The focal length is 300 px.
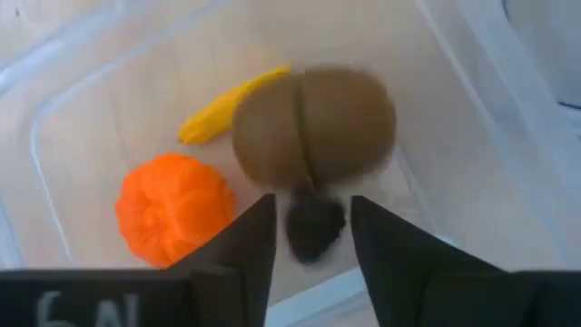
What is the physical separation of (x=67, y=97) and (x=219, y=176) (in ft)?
0.39

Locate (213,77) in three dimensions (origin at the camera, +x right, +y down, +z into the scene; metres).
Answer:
(-0.041, -0.047, 0.158)

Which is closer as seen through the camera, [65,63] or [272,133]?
[272,133]

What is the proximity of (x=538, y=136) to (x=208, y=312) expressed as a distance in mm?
159

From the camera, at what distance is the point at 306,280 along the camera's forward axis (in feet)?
0.48

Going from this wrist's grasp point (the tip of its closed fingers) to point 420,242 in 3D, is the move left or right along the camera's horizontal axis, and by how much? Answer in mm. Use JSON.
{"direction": "right", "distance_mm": 20}

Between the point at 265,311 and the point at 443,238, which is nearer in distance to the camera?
the point at 265,311

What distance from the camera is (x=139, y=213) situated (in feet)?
0.40

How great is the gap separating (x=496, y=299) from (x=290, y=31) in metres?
0.14

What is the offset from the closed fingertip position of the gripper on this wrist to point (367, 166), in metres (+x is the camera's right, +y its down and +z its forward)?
(0.018, -0.018, -0.001)

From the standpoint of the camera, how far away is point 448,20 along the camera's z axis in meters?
0.14

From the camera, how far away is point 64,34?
172 millimetres

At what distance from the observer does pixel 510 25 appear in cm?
13.5

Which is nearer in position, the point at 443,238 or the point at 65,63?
the point at 443,238

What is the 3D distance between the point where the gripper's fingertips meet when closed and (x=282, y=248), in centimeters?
4.7

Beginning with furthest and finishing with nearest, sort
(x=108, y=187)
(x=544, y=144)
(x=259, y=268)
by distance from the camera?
(x=108, y=187) → (x=544, y=144) → (x=259, y=268)

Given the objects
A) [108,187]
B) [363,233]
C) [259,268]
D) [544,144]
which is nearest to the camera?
[259,268]

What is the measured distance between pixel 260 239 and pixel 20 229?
18.4 centimetres

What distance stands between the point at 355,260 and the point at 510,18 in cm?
13.5

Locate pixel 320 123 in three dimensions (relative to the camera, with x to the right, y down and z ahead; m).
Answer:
(0.010, -0.014, 0.100)

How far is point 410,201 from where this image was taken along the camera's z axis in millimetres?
139

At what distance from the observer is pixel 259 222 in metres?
0.08

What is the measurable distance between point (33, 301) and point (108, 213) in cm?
14.9

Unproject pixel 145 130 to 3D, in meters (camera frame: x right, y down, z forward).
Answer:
(-0.081, -0.019, 0.163)

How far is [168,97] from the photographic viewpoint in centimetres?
16.2

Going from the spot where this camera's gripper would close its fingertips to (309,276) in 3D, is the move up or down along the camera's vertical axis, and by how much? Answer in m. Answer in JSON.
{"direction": "down", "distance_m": 0.037}

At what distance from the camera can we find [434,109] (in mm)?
140
